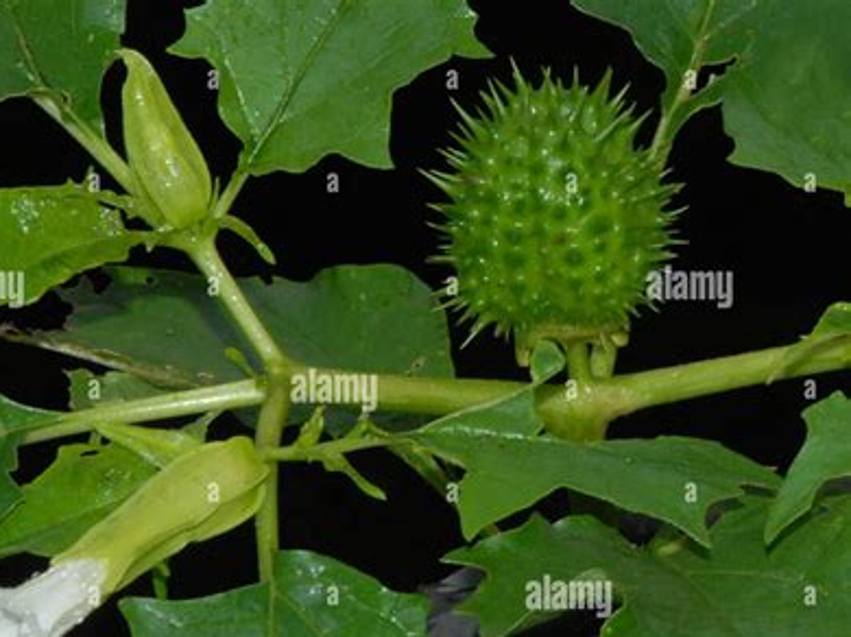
Checking: how far is the green stem at (153, 409) from my camera right now in centimetres? -> 59.7 cm.
Checking: how far is the point at (289, 633) from my camera right now in centimetres? -> 58.5 cm.
Checking: how far is the spiny green seed pod at (553, 214) from my camera right now in centimetres? -> 59.7 cm.
Checking: how far is the point at (308, 38) from my camera right now in centimetres? -> 61.2 cm.
Checking: how far is the green flower bud tube at (77, 581) from my camera right now in centimetres? -> 56.1 cm.
